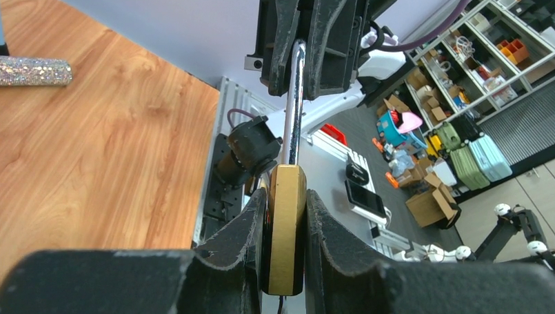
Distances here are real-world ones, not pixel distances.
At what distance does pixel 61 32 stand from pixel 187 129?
0.888ft

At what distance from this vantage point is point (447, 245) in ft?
10.926

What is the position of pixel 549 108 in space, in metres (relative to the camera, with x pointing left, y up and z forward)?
(-3.271, 0.589, 3.416)

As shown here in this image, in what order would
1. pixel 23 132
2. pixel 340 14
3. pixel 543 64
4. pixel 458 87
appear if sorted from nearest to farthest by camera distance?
pixel 340 14, pixel 23 132, pixel 543 64, pixel 458 87

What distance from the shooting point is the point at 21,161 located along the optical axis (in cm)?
38.8

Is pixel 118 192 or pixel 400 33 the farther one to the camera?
pixel 400 33

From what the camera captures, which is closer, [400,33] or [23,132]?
[23,132]

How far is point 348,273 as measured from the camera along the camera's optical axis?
2.06 inches

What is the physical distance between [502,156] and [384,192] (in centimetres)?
159.3

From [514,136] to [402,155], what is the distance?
1499 millimetres

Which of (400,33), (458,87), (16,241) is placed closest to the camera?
(16,241)

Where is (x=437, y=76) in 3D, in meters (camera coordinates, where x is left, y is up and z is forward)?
(-2.351, 1.176, 4.267)

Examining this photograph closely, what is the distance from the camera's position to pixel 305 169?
786 millimetres

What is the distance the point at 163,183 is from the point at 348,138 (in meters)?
2.896

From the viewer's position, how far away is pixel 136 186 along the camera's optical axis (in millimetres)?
467

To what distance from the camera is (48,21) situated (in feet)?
1.750

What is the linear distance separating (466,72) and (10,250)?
15.837 feet

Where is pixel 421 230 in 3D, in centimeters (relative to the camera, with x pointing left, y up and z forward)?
(-154.8, -78.4, 312.3)

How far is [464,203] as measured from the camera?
147.49 inches

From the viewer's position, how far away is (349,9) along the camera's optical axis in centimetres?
18.3

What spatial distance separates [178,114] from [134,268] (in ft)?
1.999

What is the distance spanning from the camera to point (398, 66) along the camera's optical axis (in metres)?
0.496

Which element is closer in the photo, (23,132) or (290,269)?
(290,269)
